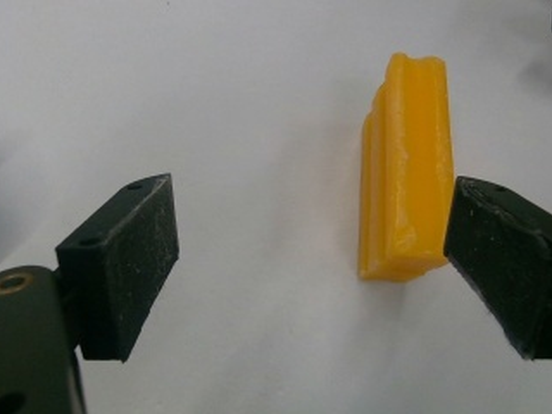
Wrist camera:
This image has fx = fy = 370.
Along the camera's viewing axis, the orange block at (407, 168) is 16.6 cm out.
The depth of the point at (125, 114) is 25.4 cm.
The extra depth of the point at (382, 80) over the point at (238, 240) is 4.1 cm.
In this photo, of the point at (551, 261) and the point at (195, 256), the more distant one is the point at (195, 256).
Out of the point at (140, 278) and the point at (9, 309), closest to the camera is the point at (9, 309).
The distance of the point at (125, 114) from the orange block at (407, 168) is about 18.9 cm.
